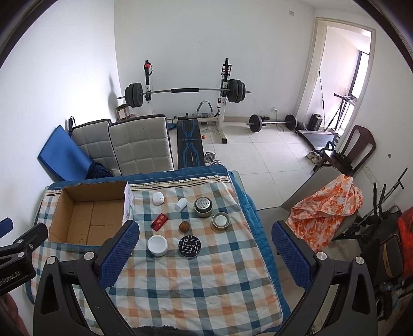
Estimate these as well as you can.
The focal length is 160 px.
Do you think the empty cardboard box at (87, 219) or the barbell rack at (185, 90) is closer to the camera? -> the empty cardboard box
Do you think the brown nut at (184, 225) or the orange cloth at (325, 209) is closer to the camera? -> the brown nut
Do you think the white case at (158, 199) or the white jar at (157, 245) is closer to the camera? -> the white jar
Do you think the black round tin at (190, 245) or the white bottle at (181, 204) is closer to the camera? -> the black round tin
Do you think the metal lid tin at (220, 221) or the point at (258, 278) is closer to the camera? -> the point at (258, 278)
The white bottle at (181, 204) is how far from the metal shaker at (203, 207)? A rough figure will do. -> 9 cm
